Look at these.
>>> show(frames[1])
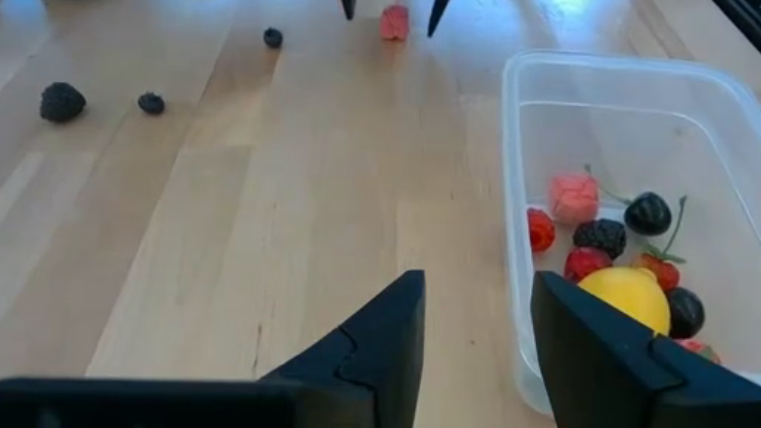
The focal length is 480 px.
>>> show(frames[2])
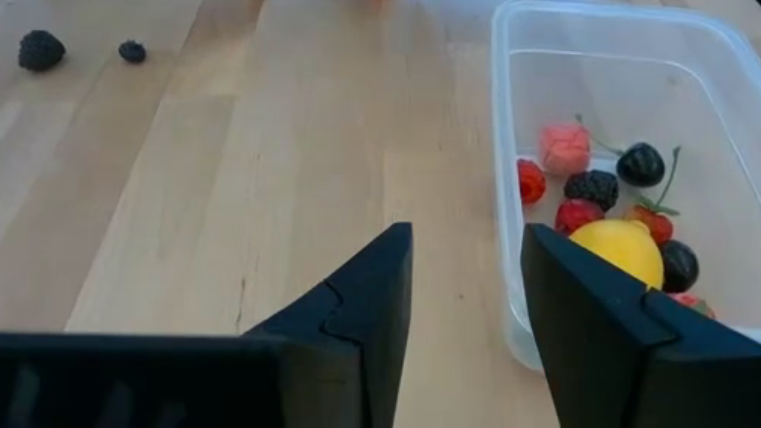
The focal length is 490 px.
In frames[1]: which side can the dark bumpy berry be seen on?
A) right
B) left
A)

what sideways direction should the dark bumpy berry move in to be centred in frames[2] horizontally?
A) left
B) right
A)

